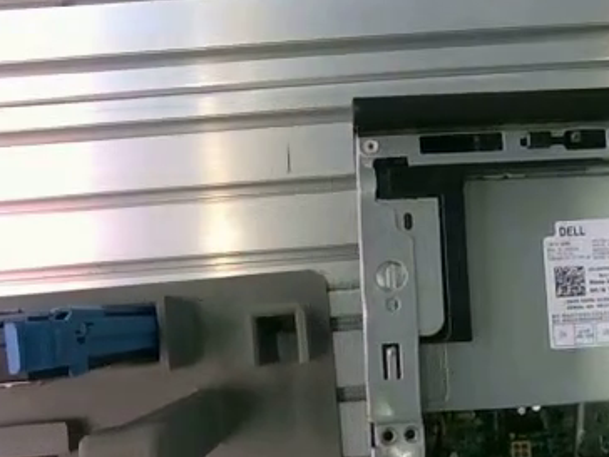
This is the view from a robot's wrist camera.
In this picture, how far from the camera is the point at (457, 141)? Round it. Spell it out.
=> twenty-one centimetres
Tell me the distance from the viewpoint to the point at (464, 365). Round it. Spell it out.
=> twenty-one centimetres
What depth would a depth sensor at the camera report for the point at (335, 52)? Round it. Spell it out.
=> forty centimetres
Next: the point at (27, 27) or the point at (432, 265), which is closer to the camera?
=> the point at (432, 265)
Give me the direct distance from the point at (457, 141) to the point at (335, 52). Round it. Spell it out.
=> twenty centimetres
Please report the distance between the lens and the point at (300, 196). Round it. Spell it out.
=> thirty-nine centimetres
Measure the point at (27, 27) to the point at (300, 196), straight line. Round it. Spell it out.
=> nineteen centimetres
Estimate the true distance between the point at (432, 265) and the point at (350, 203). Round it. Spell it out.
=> eighteen centimetres
